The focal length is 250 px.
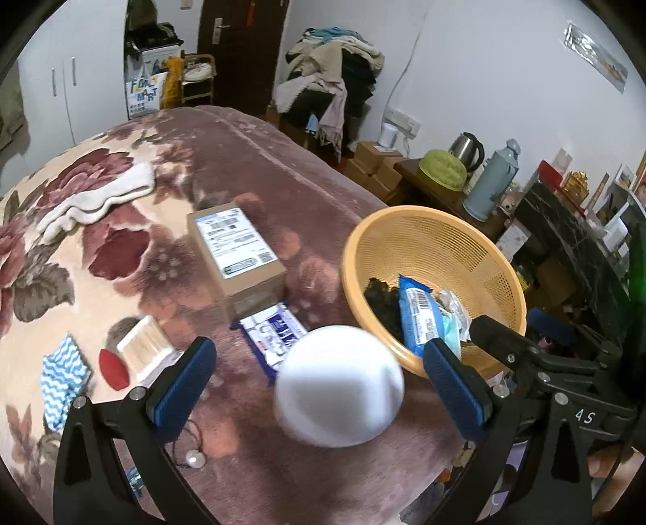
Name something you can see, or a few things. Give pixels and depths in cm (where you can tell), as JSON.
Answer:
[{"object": "cotton swab box", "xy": [144, 344], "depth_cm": 24.9}, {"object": "blue-white tissue pack", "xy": [274, 331], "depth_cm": 30.9}, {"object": "blue zigzag cloth", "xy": [62, 379]}, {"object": "white rounded jar", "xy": [339, 387], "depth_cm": 16.3}, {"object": "white towel", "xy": [96, 197]}, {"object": "orange mesh basket", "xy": [451, 238]}]

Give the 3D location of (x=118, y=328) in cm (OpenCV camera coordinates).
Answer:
(-29.6, 8.5, 26.5)

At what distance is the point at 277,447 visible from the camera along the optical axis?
0.229m

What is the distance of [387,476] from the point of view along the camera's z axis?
0.703ft

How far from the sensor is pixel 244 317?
1.040 ft

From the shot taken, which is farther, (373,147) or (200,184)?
(373,147)

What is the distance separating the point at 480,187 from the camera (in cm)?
79.0

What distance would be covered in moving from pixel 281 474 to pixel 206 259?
279 mm

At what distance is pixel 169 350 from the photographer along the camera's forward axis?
25.2cm

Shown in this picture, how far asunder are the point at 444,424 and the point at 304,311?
263mm

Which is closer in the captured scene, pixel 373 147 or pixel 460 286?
pixel 460 286

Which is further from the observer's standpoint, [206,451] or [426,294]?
[426,294]

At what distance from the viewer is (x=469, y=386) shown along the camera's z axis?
6.9cm

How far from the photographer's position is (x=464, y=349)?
315 millimetres

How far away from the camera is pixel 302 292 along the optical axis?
0.377m

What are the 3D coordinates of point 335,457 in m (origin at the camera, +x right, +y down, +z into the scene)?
(0.015, 0.219, 0.231)

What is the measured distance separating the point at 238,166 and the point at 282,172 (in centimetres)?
10.9

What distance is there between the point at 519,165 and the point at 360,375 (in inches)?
54.15
